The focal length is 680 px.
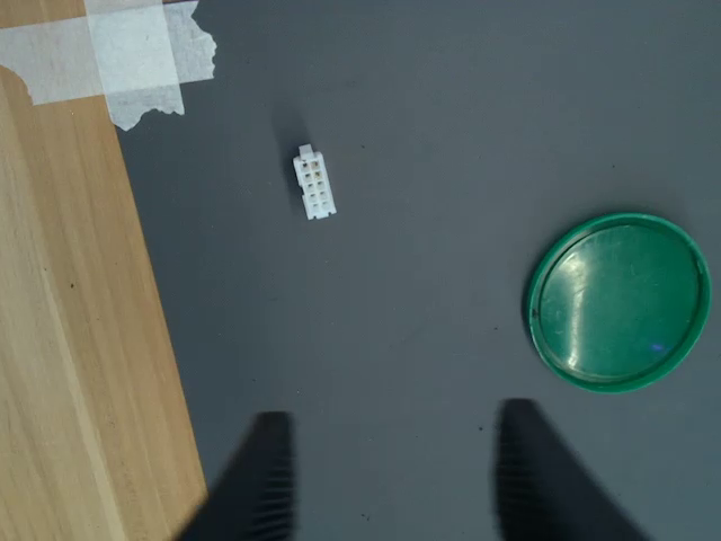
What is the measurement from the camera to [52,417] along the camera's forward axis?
31.3 cm

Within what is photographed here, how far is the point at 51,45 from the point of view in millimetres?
272

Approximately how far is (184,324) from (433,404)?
12.4 cm

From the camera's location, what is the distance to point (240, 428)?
325 mm

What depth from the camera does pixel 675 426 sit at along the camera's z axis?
355mm

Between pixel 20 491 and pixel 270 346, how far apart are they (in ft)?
0.442

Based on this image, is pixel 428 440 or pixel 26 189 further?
pixel 428 440

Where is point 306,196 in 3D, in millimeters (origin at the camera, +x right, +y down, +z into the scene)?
(-22, -29, 275)

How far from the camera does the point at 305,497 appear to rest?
338 mm

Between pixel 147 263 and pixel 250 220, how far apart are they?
0.160 ft

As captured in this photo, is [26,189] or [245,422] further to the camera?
[245,422]

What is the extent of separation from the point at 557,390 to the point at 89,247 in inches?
8.98

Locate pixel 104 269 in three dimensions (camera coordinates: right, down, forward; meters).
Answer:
(-0.111, 0.000, 0.298)

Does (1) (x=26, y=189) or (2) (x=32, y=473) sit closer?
(1) (x=26, y=189)

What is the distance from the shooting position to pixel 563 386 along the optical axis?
0.339m

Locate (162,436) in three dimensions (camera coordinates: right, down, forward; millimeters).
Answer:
(-92, 78, 322)

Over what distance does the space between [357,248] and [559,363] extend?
0.373ft

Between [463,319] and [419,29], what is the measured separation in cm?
13.1

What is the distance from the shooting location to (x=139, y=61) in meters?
0.276

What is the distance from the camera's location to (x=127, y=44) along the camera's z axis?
274 mm

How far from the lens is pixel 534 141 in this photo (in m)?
0.303
